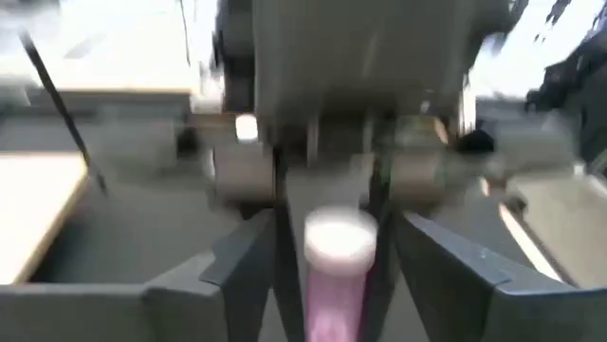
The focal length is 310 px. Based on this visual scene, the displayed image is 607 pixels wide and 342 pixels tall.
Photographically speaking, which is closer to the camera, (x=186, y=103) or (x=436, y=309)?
(x=436, y=309)

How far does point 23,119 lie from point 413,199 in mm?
588

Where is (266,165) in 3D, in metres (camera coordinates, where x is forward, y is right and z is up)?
(0.118, -0.015, 0.003)

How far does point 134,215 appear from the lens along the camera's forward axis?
13.77 inches

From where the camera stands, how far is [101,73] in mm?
581

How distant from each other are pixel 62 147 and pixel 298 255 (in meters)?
0.456

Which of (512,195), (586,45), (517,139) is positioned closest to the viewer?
(517,139)

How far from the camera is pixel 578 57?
0.528 meters

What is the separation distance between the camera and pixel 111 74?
584 millimetres

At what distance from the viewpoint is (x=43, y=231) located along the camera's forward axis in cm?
27.3

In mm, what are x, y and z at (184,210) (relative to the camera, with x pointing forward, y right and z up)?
(362, -143, -43)

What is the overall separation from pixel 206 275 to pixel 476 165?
0.110 metres

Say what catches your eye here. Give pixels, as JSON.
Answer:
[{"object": "white cap", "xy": [338, 249]}]

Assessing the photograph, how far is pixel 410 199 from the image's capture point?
124 millimetres

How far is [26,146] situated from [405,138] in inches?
20.29

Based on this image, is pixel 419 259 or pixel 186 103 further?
pixel 186 103

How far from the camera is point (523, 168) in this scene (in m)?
0.119

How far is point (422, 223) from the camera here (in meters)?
0.090
